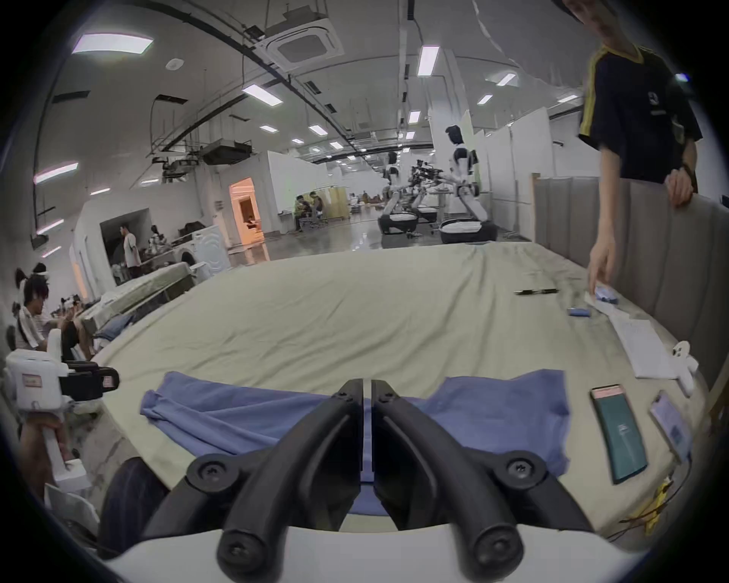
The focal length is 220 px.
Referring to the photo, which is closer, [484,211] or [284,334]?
[284,334]

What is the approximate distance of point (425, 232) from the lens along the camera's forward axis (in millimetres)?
3740

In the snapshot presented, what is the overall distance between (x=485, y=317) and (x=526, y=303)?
0.135 meters

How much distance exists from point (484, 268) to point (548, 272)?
23.7 centimetres

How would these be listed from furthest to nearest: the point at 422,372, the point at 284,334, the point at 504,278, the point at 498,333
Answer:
the point at 504,278 → the point at 284,334 → the point at 498,333 → the point at 422,372

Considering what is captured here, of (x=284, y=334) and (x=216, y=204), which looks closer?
(x=284, y=334)

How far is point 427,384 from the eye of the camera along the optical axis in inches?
11.55

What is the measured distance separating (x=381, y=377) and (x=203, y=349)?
0.453 meters

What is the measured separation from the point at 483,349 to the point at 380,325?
0.710ft

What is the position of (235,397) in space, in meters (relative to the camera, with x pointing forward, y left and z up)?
(0.278, 0.203, -0.167)

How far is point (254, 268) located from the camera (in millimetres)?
1176

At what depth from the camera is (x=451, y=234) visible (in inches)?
92.09

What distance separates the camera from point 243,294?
0.778 meters

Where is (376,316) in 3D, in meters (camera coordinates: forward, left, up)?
(0.496, -0.029, -0.057)

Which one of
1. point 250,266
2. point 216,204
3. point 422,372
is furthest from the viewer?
point 216,204

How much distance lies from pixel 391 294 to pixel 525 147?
10.247ft

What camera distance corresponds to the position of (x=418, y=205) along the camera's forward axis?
487.9cm

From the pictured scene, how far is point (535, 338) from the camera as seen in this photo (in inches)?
12.73

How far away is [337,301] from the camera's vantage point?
1.958ft

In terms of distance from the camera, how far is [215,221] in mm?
6329

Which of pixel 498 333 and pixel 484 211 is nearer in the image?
pixel 498 333

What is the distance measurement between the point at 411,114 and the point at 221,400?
8.074 m

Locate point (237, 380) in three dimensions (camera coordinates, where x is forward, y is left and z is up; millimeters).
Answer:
(340, 239, -166)
